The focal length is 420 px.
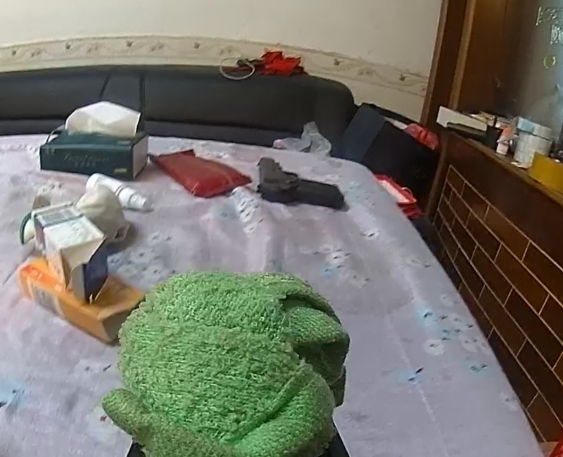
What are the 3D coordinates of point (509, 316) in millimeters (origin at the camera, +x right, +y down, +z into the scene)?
(487, 160, 788)

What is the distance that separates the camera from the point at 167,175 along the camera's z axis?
58.8 centimetres

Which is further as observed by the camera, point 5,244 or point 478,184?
point 478,184

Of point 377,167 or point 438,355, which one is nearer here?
point 438,355

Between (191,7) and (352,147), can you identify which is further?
(191,7)

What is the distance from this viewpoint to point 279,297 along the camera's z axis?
4.07 inches

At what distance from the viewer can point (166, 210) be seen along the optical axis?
0.47 meters

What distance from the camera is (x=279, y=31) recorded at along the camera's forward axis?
168.4 cm

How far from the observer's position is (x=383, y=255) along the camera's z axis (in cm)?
45.5

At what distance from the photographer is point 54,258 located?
0.26 meters

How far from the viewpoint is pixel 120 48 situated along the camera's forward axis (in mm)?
1667

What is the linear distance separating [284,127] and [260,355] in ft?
5.08

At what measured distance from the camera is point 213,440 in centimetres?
7.5

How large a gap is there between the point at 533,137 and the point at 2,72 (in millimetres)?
2031

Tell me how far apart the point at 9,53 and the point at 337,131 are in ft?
5.11

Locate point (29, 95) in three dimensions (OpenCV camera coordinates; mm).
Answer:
(-1011, -611, 1480)

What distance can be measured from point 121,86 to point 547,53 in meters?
1.48

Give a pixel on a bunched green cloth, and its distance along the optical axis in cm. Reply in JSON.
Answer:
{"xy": [236, 366], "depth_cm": 8.6}
